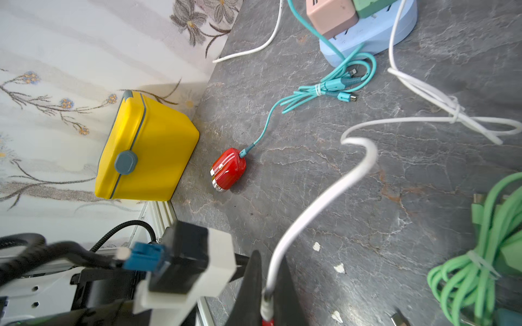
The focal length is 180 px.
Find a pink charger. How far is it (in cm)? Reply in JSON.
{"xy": [332, 15], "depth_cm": 19.1}
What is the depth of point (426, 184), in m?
0.16
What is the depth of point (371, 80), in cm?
20.8
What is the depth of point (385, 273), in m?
0.16
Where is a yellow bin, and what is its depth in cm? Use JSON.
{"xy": [155, 135], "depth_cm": 40.1}
